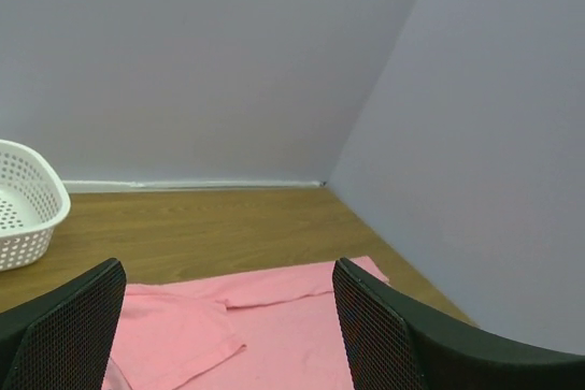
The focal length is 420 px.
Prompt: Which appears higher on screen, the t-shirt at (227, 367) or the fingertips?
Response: the fingertips

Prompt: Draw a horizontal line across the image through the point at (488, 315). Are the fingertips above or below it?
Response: above

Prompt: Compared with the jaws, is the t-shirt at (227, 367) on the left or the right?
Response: left

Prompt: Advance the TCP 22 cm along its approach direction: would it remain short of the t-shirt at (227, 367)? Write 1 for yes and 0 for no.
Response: 0

